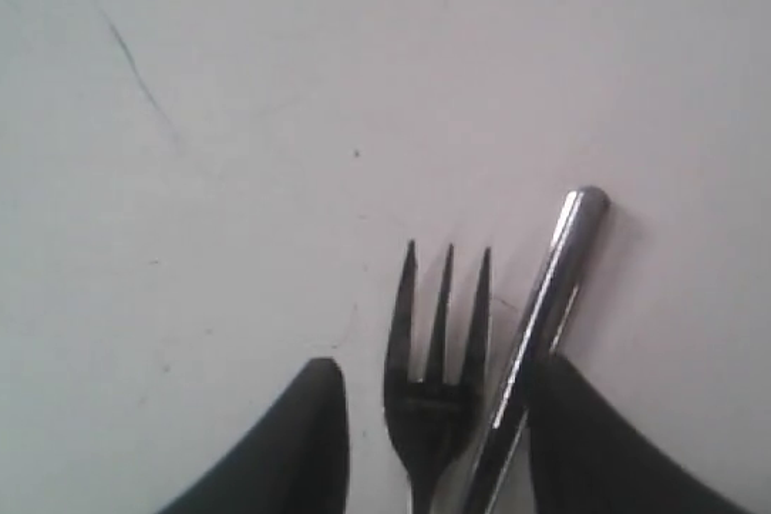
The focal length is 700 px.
What about the fork, within 1 cm of the jaw tips?
No
